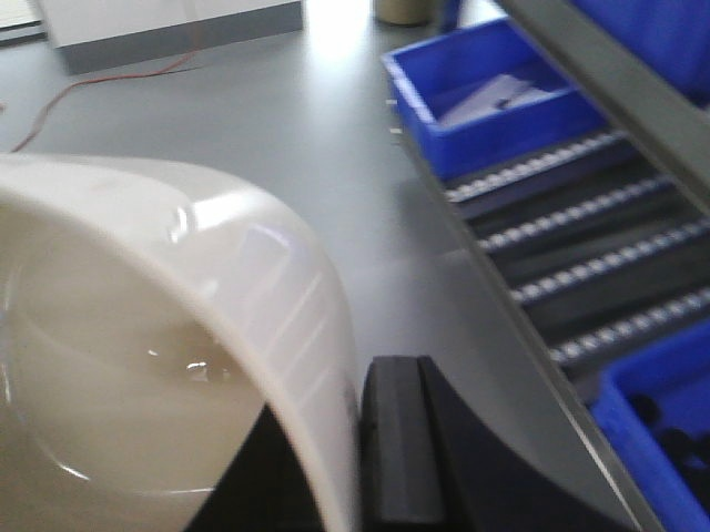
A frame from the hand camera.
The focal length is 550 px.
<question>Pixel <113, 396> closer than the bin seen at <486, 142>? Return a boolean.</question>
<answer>True</answer>
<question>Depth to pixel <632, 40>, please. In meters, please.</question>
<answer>0.642</answer>
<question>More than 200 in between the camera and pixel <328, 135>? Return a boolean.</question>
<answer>False</answer>
